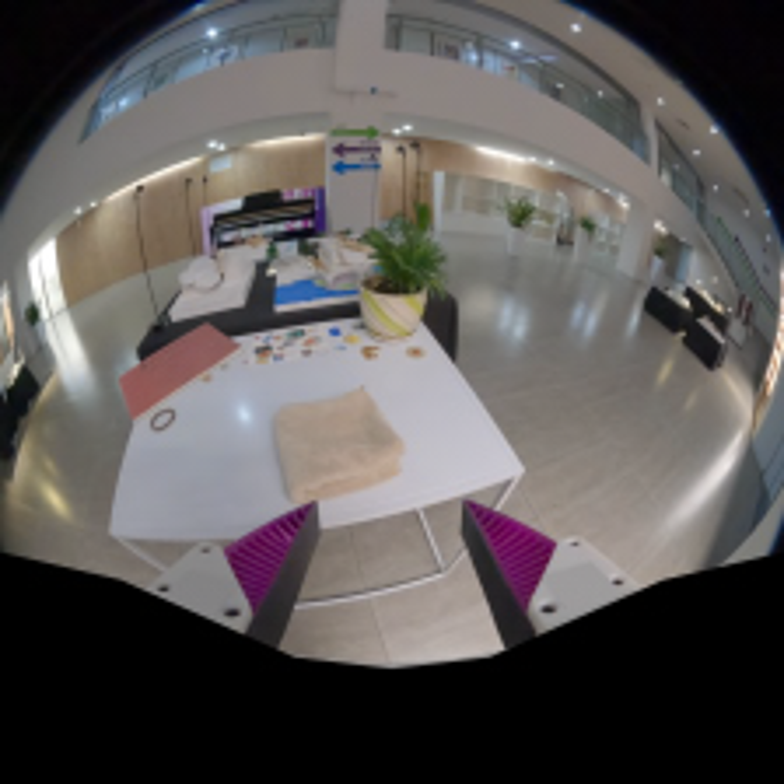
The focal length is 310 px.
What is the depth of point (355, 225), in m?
3.38
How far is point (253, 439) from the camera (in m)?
0.54
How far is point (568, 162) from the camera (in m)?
3.49
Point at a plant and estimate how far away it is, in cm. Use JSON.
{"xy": [411, 260], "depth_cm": 67.0}
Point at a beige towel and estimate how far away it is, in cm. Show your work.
Pixel: (341, 446)
Endpoints: (280, 458), (392, 430)
Span in the image = sqrt((392 - 280)^2 + (458 - 430)^2) = 115 px
Physical span: about 19.3 cm
Distance = focal length * physical span / span in the image = 310 * 19.3 / 115 = 52.0 cm
